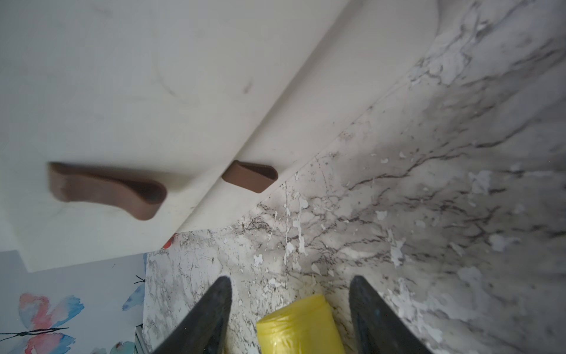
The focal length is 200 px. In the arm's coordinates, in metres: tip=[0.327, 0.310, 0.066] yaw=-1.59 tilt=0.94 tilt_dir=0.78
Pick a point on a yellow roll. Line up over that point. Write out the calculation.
Yellow roll: pixel (297, 329)
Where the gripper would land: (345, 263)
Offset right in the image ≈ -0.012 m
Offset up in the image ≈ -0.031 m
Image right, in the arm's axes = (cos(yaw), sin(yaw)) = (cos(-1.59), sin(-1.59)) = (-0.019, -1.000)
Image up, in the arm's axes = (-sin(yaw), cos(yaw)) = (1.000, -0.019)
Move = offset right · image right + offset up · image up = -0.012 · (-0.019, -1.000) + (-0.031) · (1.000, -0.019) = (-0.031, 0.013) m
New position = tip + move = (0.327, 0.310) + (-0.031, 0.013) = (0.296, 0.323) m
Distance to move = √((-0.031)² + 0.013²) = 0.034 m
Already lined up (within 0.02 m)? 0.034 ≥ 0.02, so no
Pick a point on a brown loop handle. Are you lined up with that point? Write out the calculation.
Brown loop handle: pixel (77, 183)
Where the gripper would land: (345, 263)
Offset right in the image ≈ -0.039 m
Offset up in the image ≈ 0.044 m
Image right, in the arm's axes = (cos(yaw), sin(yaw)) = (cos(-1.59), sin(-1.59)) = (-0.019, -1.000)
Image up, in the arm's axes = (-sin(yaw), cos(yaw)) = (1.000, -0.019)
Move = offset right · image right + offset up · image up = -0.039 · (-0.019, -1.000) + 0.044 · (1.000, -0.019) = (0.045, 0.038) m
New position = tip + move = (0.327, 0.310) + (0.045, 0.038) = (0.372, 0.348) m
Distance to move = √(0.045² + 0.038²) = 0.059 m
Lined up (within 0.02 m)? 0.059 ≥ 0.02, so no
